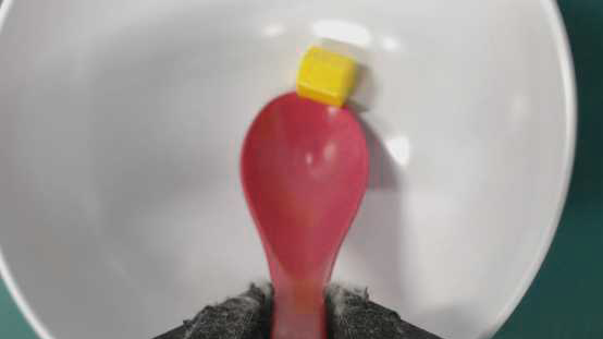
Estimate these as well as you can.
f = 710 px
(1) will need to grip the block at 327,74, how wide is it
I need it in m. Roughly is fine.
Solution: 0.02 m
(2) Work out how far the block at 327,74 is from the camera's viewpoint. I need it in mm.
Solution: 210 mm
